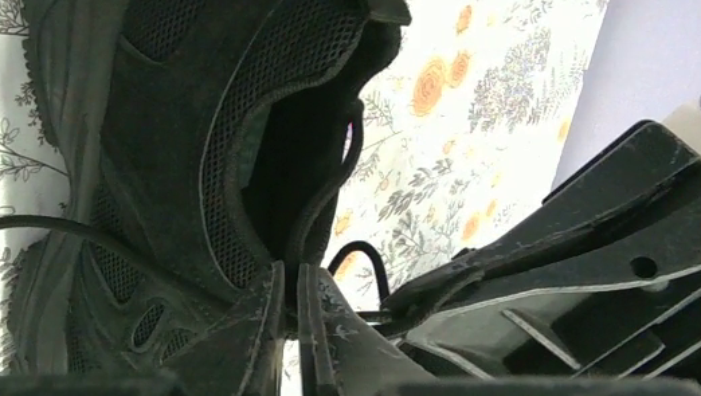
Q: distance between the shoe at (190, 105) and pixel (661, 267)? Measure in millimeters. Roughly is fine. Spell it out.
One hundred fifty-two millimetres

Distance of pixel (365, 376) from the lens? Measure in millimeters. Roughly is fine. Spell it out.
Seventy-seven millimetres

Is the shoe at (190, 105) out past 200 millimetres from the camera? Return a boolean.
False

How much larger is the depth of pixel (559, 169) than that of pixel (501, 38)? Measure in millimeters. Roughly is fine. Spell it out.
Two hundred ninety-five millimetres

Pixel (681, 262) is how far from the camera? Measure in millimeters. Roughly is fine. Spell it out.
One hundred eighty-seven millimetres

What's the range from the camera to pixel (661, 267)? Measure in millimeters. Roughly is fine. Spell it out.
One hundred eighty-seven millimetres

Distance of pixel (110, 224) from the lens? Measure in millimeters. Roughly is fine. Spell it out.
One hundred eighty-three millimetres

